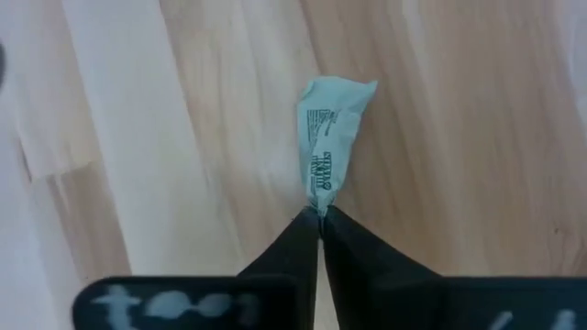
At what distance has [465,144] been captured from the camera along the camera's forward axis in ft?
0.33

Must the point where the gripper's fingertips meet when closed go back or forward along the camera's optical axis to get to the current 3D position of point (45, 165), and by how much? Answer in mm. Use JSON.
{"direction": "forward", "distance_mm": 20}

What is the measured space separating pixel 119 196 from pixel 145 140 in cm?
2.7

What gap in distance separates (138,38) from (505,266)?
0.16m

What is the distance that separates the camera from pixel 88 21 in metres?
0.12

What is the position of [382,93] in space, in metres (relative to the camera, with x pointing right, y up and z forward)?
(0.031, 0.026, 0.104)

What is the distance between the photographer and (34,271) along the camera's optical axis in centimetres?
13.4

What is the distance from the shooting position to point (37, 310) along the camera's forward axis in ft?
0.44

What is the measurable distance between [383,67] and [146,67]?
0.09 metres

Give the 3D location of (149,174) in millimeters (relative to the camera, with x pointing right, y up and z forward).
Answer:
(-60, -3, 121)

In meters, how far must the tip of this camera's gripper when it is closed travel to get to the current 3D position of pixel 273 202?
0.02

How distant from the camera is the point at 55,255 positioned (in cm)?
13.1

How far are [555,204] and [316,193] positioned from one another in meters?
0.08

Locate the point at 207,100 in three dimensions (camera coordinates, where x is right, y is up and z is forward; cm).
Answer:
(-3.4, 2.6, 11.5)

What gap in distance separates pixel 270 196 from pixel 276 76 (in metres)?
0.04

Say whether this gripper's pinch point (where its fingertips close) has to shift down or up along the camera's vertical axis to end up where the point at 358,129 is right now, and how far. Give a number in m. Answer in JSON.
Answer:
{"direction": "up", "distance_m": 0.033}

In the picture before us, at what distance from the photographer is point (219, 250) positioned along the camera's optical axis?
118 millimetres

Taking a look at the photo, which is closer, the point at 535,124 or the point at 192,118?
the point at 535,124

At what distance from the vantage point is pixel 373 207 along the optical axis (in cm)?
10.6

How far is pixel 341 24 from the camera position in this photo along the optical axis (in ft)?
0.34

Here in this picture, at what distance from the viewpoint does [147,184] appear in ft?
0.40

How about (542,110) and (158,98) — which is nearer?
(542,110)

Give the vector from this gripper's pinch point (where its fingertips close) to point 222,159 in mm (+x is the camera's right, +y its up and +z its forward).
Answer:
(-39, 22, 6)

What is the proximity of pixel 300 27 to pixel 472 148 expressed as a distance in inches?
2.90
